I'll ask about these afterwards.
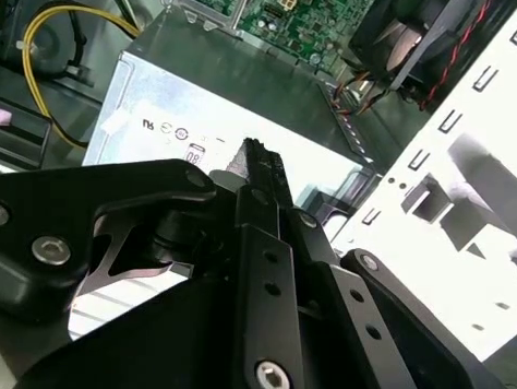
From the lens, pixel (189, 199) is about 105 mm away.
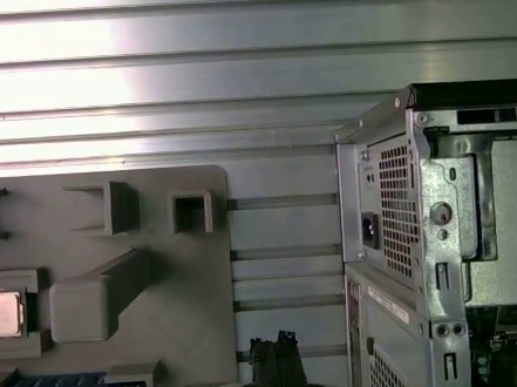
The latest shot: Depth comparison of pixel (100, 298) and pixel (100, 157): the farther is pixel (100, 157).
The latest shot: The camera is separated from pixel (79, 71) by 364 mm.
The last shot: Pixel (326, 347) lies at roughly 370 mm from the camera.
